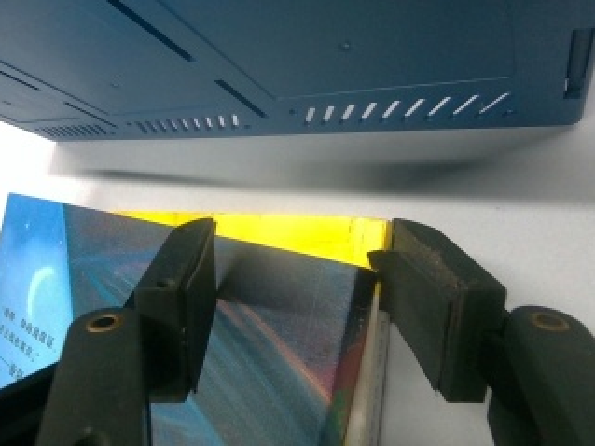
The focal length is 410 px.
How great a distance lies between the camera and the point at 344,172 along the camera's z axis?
0.13 meters

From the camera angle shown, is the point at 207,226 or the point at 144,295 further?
the point at 207,226

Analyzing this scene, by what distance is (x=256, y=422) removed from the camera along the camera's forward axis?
0.09 m

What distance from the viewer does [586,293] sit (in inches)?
3.86

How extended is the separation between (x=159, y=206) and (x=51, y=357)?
0.07 meters

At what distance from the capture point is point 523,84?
91 millimetres

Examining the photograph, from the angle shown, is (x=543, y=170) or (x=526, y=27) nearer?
(x=526, y=27)

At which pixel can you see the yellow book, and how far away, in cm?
(291,230), 12.0 cm

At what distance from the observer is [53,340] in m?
0.13

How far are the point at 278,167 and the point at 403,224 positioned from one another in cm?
6.7

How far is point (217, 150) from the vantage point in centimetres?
16.4

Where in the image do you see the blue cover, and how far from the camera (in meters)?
[282, 342], 0.094 meters

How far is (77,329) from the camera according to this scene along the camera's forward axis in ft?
0.20

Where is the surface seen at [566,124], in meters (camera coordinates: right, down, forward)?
(0.066, -0.025, 0.105)

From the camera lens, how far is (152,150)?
0.605ft

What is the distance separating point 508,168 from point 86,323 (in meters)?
0.11

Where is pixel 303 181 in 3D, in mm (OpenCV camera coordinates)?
(2, -14, 141)

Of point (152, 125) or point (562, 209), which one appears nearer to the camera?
point (562, 209)

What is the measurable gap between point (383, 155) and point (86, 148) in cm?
16.5
